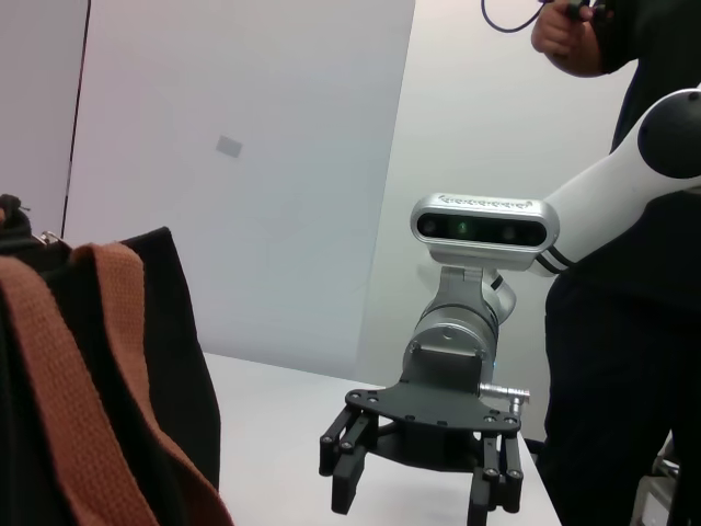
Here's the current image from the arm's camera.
Which is farther out, the surface at column 372, row 466 or the surface at column 329, row 378?
Answer:
the surface at column 329, row 378
Which is farther out, the surface at column 410, row 155 or the surface at column 246, row 34?
Answer:
the surface at column 410, row 155
What is the distance between the camera and the surface at column 46, row 90? Measure in millimetres.
Answer:
approximately 762mm
Is the gap between the camera and the surface at column 242, row 233 smaller than 610mm? (yes/no)
Answer:
no
